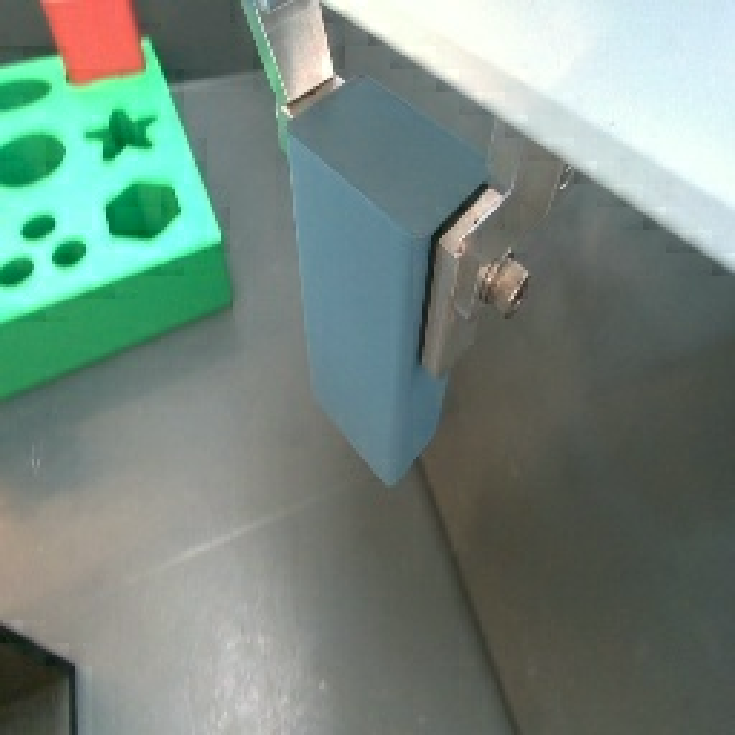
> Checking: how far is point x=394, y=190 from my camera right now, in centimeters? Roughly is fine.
11
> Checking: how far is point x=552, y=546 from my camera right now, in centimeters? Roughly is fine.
23
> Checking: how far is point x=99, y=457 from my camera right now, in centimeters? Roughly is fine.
28
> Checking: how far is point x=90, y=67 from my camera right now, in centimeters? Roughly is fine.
37
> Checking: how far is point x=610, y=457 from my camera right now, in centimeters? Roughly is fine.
22
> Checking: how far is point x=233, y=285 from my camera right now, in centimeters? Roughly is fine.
35
